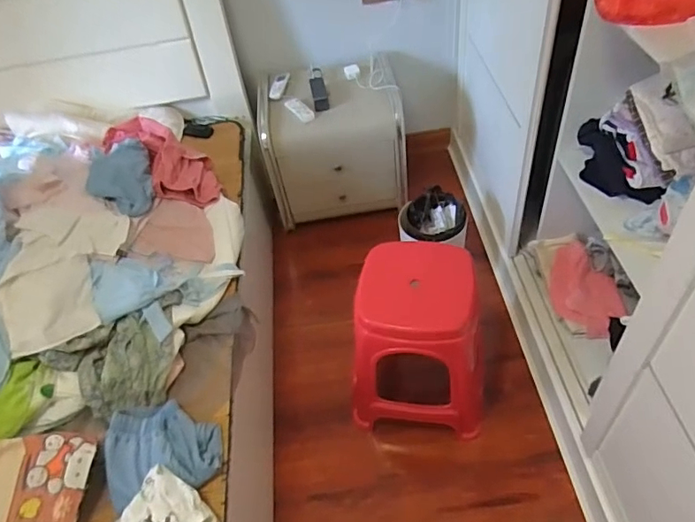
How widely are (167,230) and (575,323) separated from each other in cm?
112.9

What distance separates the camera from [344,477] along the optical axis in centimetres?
131.4

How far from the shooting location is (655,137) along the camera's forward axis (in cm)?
107.0

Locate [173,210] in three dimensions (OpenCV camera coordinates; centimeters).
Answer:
(-46.7, -13.7, 137.3)

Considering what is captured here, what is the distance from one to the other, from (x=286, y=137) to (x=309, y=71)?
0.272 meters

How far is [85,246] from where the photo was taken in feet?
3.925

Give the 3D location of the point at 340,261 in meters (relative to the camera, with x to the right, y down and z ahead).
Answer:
(-0.025, 0.002, 1.928)

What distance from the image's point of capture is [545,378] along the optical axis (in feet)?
4.455

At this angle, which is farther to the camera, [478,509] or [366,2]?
[366,2]

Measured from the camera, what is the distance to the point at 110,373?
1.024 metres

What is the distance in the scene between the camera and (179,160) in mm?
1468

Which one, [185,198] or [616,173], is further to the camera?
[185,198]

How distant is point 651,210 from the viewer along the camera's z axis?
3.537 feet

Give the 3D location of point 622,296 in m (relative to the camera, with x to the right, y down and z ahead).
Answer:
(0.770, 0.100, 1.430)

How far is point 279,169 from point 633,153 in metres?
1.062

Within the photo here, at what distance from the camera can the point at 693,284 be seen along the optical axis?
0.714m

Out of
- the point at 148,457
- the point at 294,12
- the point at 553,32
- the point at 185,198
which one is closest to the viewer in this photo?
the point at 148,457

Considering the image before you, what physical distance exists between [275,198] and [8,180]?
0.806m

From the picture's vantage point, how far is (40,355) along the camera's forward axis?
3.252ft

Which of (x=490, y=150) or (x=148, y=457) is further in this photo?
(x=490, y=150)

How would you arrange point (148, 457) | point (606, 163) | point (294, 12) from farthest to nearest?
point (294, 12)
point (606, 163)
point (148, 457)

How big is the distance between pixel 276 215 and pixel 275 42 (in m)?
0.589

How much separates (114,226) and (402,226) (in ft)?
2.616
